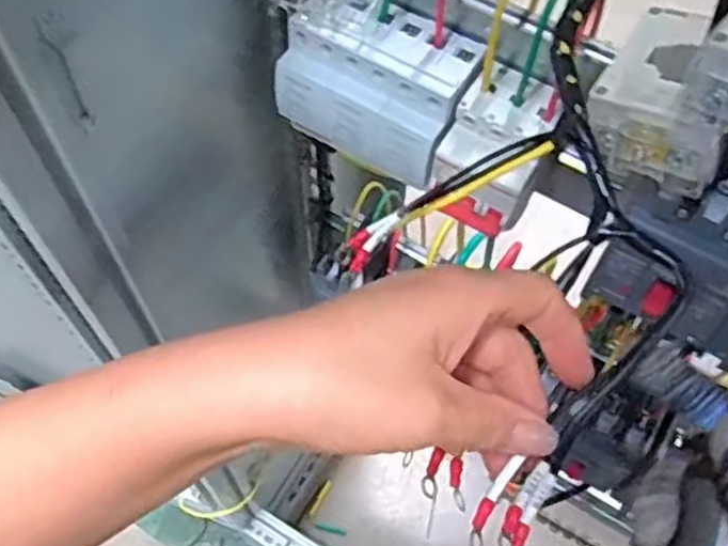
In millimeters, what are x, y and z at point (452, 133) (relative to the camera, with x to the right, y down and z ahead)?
(51, -81, 461)

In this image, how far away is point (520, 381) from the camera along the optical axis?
0.322 meters

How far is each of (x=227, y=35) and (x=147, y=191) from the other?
11.8 cm

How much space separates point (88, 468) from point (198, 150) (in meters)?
0.346

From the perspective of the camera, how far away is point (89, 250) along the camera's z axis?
0.468 meters

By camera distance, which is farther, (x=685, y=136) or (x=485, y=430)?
(x=685, y=136)

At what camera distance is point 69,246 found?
0.459 metres

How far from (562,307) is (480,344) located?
0.035 meters

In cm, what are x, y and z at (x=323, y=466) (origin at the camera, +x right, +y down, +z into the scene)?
(-6.9, 33.0, 134.1)

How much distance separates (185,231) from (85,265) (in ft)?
0.482

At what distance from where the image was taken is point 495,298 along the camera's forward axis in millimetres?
290

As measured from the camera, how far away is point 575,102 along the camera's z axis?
13.32 inches

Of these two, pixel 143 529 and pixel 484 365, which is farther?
pixel 143 529

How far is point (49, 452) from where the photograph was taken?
261 mm

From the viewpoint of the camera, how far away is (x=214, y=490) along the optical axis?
1.015 metres

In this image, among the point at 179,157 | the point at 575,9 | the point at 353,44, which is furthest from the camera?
the point at 179,157

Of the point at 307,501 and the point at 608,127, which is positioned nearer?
the point at 608,127

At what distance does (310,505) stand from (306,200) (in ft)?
2.364

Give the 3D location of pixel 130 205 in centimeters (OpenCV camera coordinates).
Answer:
(-15.7, -4.5, 53.2)

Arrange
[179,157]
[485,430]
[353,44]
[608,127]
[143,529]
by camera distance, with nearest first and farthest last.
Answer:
[485,430] < [608,127] < [353,44] < [179,157] < [143,529]

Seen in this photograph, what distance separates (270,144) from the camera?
0.661 metres

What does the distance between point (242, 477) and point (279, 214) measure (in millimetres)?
470

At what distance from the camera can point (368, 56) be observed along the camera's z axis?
0.459 metres
